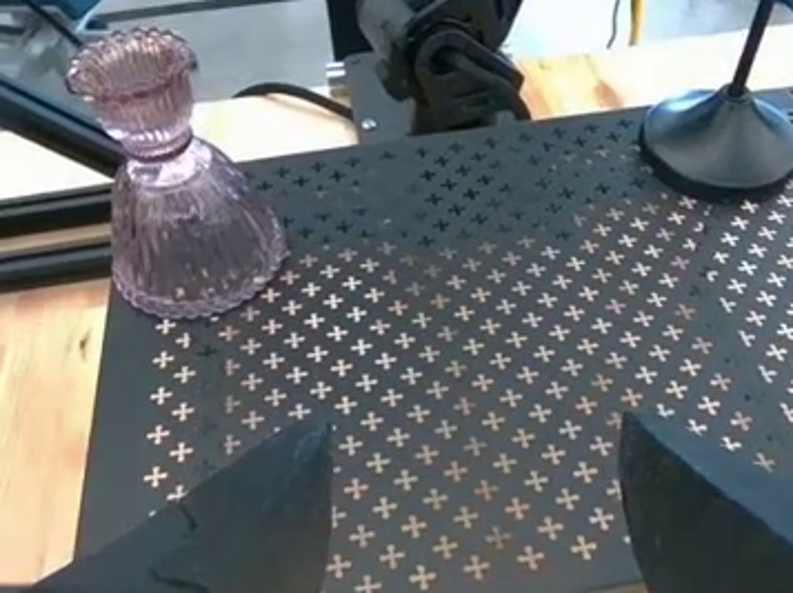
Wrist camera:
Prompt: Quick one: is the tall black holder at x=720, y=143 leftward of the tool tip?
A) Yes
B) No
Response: B

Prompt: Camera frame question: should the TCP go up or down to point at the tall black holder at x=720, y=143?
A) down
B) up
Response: B

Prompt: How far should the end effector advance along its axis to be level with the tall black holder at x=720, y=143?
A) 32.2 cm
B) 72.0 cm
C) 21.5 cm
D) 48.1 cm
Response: C

